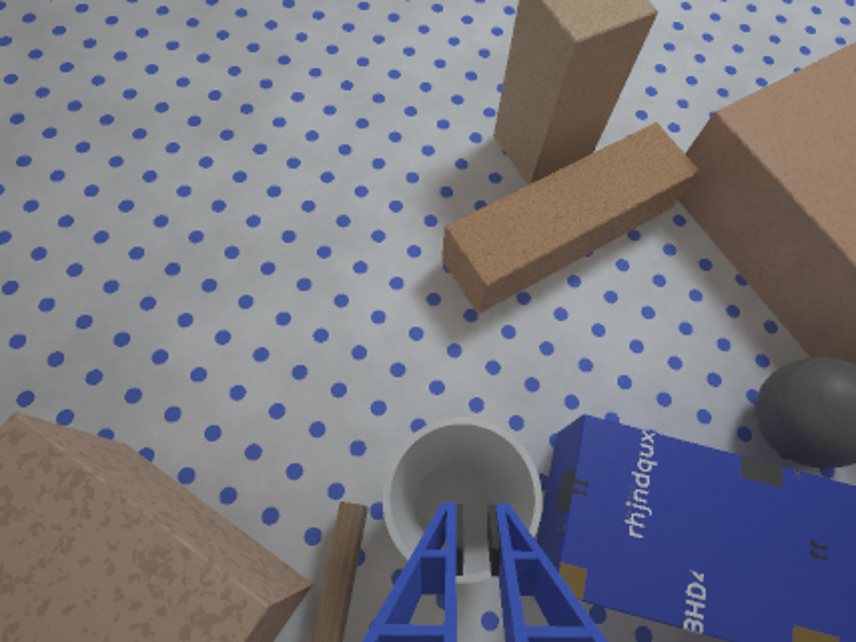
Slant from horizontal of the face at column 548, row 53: 90 degrees
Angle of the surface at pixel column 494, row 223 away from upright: 90 degrees
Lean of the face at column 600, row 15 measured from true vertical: 90 degrees
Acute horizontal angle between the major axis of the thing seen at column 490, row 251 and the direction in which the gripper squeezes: 33 degrees
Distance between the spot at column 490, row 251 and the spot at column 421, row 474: 120 millimetres
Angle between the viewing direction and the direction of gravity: 23 degrees
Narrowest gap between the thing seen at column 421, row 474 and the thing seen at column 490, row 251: 79 millimetres
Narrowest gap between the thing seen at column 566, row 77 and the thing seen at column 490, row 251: 15 millimetres
